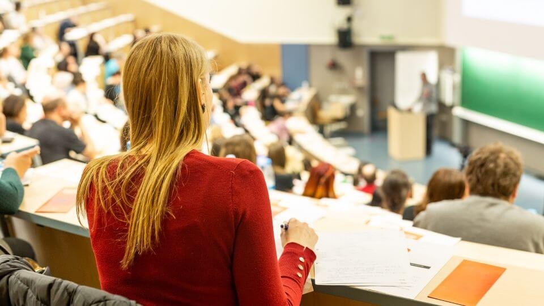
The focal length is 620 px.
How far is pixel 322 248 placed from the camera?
1.78m

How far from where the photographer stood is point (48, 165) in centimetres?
290

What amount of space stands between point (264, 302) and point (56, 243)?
5.48 feet

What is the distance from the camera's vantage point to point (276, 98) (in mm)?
12000

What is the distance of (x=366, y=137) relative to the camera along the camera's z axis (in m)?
13.3

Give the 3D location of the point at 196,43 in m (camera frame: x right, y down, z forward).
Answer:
(-0.16, -0.23, 1.31)

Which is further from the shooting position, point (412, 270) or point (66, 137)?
point (66, 137)

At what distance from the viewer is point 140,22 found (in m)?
14.1

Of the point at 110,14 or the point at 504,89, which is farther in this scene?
the point at 110,14

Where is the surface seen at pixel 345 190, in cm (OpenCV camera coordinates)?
(70, 35, 588)

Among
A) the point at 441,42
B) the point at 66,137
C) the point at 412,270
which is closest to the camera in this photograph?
the point at 412,270

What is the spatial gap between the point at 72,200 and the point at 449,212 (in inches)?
58.9

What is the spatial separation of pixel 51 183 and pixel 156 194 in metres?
1.52

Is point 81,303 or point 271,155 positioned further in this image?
point 271,155

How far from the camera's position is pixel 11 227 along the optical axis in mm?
2785

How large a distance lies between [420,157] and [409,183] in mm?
6578

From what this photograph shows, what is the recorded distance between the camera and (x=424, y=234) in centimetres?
199

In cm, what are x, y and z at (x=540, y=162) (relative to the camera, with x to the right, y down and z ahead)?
(399, 15, 916)

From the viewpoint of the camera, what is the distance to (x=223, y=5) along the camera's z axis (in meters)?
13.7

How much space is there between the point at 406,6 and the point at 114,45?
5.86m

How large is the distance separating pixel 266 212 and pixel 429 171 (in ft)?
31.5

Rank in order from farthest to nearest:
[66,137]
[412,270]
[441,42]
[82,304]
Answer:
[441,42], [66,137], [412,270], [82,304]

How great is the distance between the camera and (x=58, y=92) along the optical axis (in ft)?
19.0
